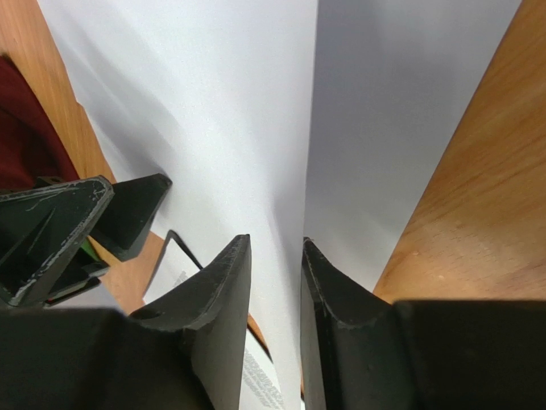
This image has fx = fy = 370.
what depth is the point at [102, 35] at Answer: Around 0.228 m
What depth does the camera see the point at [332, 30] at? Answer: Around 0.119 m
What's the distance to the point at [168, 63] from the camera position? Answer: Around 0.193 m
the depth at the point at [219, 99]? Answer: Around 0.178 m
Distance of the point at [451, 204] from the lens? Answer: Around 0.120 m
